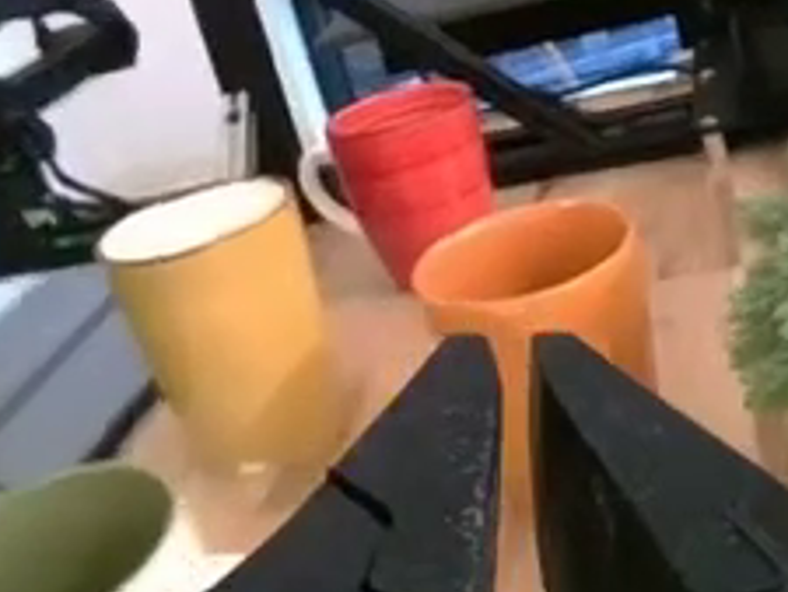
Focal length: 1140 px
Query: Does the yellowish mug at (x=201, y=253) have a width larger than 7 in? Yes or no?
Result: No
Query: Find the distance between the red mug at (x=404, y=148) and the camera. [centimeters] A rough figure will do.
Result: 63 cm
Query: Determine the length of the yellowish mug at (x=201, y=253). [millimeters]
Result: 136 mm
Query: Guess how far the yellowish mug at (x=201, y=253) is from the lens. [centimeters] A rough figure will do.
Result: 48 cm
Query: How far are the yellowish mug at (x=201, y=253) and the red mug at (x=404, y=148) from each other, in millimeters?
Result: 175 mm
